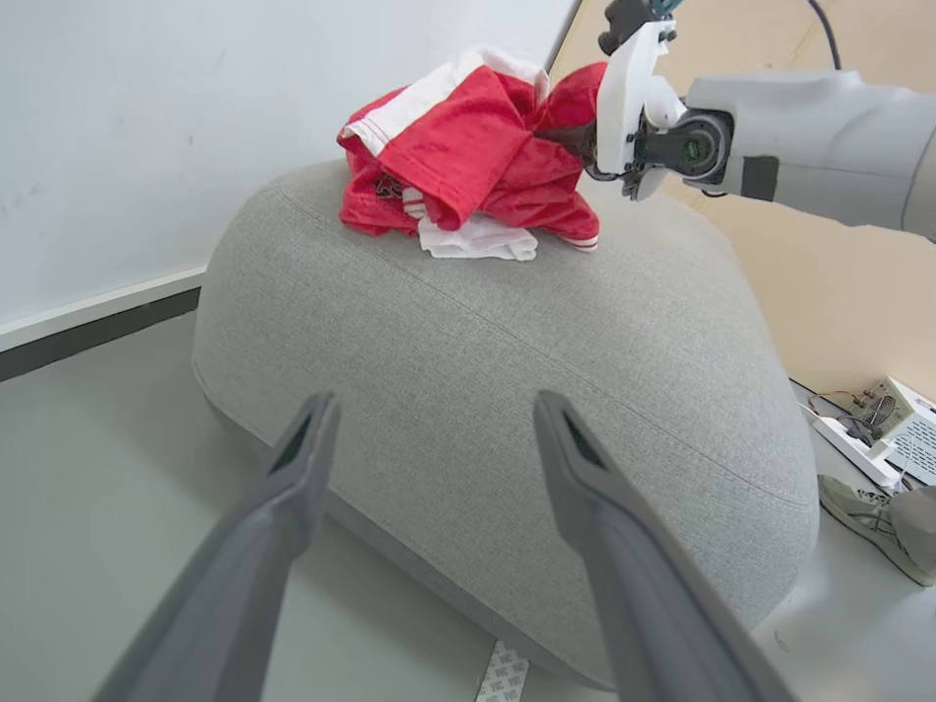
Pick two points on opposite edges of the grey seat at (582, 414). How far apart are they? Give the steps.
Physical span ~ 50.7 cm
Endpoints: (266, 185), (800, 573)
Span in pixels = sqrt((800 - 266)**2 + (573 - 185)**2) = 660 px
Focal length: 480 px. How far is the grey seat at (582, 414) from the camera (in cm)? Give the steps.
Depth = focal length * physical span / span in pixels = 480 * 50.7 / 660 = 36.9 cm
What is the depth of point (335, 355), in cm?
37.5
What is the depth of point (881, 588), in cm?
84.5
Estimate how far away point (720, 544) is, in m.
0.322
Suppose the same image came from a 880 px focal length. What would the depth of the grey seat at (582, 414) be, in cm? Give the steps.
Depth = focal length * physical span / span in pixels = 880 * 50.7 / 660 = 67.6 cm
